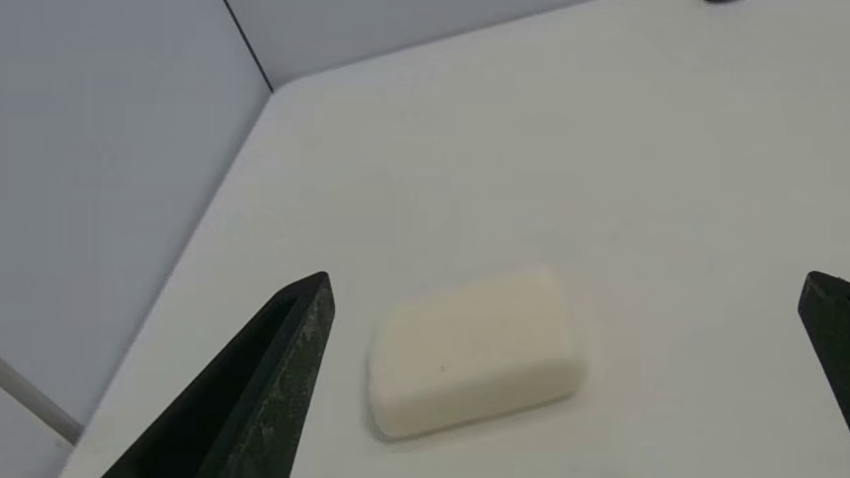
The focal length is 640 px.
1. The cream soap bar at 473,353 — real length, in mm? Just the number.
85
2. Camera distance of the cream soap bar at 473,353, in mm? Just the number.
248
